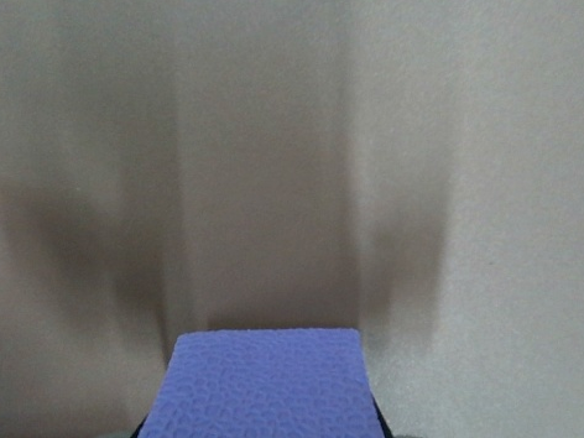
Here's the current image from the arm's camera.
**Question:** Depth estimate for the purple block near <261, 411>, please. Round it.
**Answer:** 0.11 m.

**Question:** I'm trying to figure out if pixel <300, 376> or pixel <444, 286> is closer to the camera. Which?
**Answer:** Pixel <300, 376>.

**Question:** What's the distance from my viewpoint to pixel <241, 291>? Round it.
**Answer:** 0.16 m.

